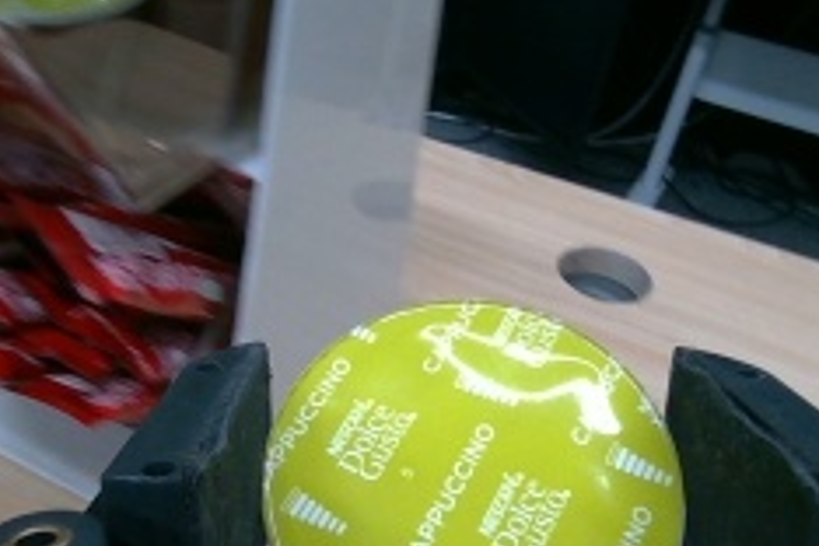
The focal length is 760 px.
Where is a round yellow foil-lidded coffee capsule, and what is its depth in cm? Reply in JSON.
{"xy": [474, 491], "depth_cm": 9.2}
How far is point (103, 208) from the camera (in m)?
0.169
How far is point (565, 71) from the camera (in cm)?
147.0
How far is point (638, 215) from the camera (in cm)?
44.5
